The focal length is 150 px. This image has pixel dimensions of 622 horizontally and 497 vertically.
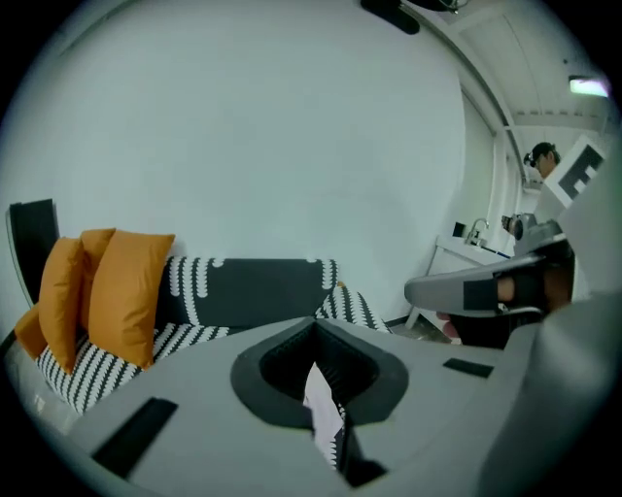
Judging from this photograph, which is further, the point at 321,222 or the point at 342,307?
the point at 321,222

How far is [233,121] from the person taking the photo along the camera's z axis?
427mm

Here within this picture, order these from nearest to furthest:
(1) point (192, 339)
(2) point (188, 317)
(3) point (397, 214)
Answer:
(1) point (192, 339) → (2) point (188, 317) → (3) point (397, 214)

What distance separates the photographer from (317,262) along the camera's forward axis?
0.652m

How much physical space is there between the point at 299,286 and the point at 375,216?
501 mm

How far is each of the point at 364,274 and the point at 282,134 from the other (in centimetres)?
79.0

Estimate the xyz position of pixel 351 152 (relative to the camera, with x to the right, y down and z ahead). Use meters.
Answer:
(0.171, -0.420, 0.576)

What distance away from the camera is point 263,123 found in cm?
46.0

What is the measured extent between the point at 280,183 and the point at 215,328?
682 mm

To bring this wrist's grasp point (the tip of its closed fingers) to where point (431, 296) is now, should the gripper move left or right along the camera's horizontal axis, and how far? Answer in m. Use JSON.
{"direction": "right", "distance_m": 0.096}

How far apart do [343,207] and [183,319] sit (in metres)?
0.902

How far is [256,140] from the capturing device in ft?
1.560

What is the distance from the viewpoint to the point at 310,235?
0.649 meters

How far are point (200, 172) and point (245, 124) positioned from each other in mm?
256

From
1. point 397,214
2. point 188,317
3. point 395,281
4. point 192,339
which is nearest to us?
point 192,339

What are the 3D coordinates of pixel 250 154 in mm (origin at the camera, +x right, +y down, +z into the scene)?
(-241, -359, 488)

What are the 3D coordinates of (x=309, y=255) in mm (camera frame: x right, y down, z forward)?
(-15, 40, 677)

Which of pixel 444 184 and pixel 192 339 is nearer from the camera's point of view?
pixel 192 339

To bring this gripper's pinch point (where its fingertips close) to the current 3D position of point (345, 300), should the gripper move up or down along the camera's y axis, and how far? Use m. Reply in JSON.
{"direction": "down", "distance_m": 0.159}

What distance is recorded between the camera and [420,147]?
0.637m

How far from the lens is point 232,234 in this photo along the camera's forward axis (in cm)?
56.4

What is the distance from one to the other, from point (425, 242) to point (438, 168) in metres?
0.506

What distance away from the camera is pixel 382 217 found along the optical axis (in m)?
0.713

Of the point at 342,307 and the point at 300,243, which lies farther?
the point at 300,243

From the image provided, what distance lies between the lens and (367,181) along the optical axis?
2.082 ft

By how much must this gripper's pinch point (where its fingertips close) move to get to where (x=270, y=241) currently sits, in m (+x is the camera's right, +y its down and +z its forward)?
(-0.188, -0.079, 0.504)

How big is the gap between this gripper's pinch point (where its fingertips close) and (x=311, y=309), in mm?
556
